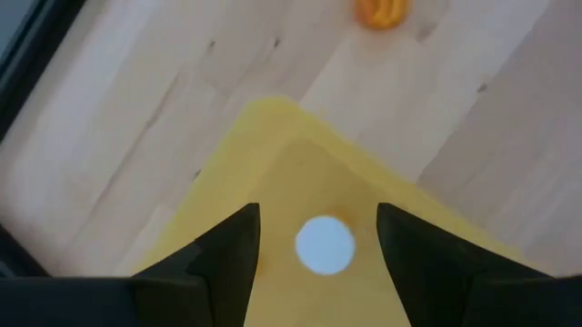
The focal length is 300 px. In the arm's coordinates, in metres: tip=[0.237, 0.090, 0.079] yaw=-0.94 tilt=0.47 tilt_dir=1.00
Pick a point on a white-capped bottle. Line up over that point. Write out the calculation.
White-capped bottle: pixel (325, 244)
Where the gripper would land: (325, 212)
Offset right in the picture: about -0.001 m
Offset up in the picture: about -0.014 m
Picture right, in the arm's axes = (cos(yaw), sin(yaw)) = (cos(-0.94), sin(-0.94)) = (0.590, -0.808)
Picture up, in the arm's axes = (-sin(yaw), cos(yaw)) = (0.808, 0.590)
Move = offset right * picture right + offset up * picture up = -0.001 * (0.590, -0.808) + (-0.014) * (0.808, 0.590) = (-0.012, -0.007) m
Goal = tip + move = (0.237, 0.090) + (-0.012, -0.007) = (0.225, 0.083) m
Length of the move = sqrt((-0.012)^2 + (-0.007)^2) = 0.014 m
Lined up before the move (within 0.02 m)? 0.014 < 0.02, so yes
